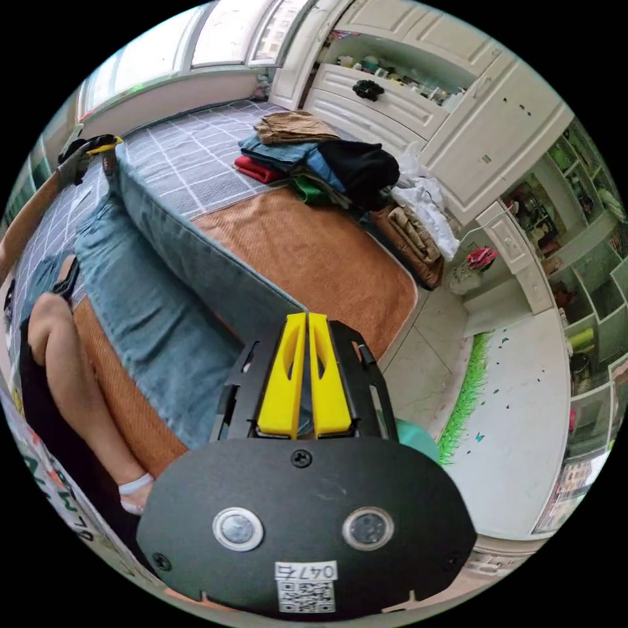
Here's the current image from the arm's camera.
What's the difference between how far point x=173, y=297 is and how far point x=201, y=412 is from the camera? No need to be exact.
around 6cm

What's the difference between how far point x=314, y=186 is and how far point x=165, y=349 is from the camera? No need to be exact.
around 26cm

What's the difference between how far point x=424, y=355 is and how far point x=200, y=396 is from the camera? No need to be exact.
around 91cm

